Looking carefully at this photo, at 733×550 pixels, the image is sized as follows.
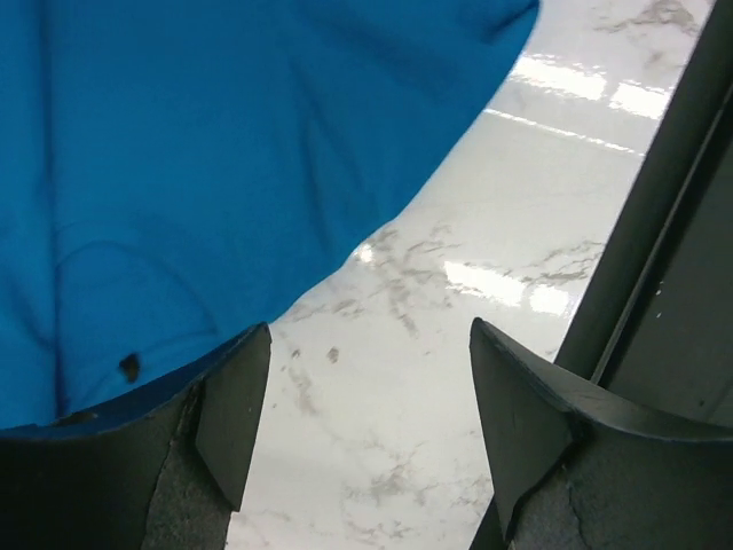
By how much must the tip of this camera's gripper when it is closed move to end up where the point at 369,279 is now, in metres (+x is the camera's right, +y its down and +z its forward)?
(-0.001, -0.017, 0.131)

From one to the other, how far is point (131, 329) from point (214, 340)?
2.11 inches

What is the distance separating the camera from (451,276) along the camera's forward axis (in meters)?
0.277

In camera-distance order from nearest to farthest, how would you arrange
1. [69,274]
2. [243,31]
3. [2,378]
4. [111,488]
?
[111,488]
[243,31]
[69,274]
[2,378]

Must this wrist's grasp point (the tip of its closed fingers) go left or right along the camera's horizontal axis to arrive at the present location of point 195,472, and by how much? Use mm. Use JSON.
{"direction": "left", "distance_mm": 33}

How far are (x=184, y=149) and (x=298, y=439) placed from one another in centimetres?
20.6

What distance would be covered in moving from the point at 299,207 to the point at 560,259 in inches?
6.29

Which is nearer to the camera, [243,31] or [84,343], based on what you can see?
[243,31]

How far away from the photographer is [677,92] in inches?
9.47

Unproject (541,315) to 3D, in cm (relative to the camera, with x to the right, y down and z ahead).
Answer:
(10.6, 2.4, 28.1)

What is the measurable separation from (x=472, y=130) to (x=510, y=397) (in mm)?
186

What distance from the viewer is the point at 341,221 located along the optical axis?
266 mm

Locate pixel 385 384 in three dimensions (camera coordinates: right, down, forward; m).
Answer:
(0.008, 0.072, 0.302)

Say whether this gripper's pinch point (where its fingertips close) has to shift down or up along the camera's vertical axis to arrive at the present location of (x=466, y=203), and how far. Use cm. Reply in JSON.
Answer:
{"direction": "up", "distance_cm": 6.2}

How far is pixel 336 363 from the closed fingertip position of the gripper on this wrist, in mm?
157

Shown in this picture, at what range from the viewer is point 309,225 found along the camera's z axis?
0.879 feet

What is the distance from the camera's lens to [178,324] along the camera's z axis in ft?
0.931

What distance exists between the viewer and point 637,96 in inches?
9.52

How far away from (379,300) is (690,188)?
0.191 meters

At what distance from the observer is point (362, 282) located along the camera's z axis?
281mm

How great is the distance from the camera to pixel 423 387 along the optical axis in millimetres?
301

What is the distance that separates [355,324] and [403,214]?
0.077 meters

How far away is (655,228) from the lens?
0.262 meters

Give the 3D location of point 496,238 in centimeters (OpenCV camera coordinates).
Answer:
(7.4, -2.3, 26.9)

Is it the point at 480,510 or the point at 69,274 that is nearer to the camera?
the point at 69,274

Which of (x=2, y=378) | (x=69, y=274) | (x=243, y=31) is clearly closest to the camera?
(x=243, y=31)
